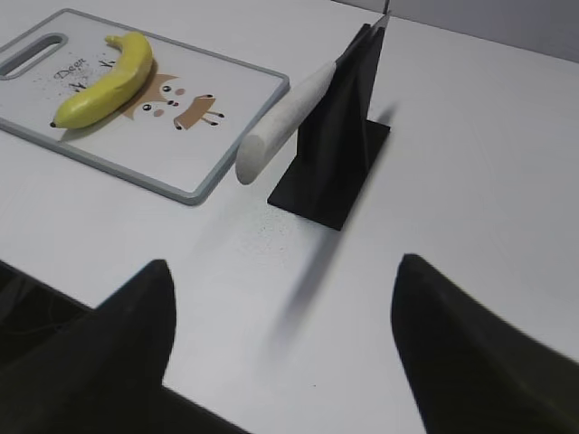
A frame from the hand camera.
The breadth of the handle located at <274, 128> is about 2.2 cm.
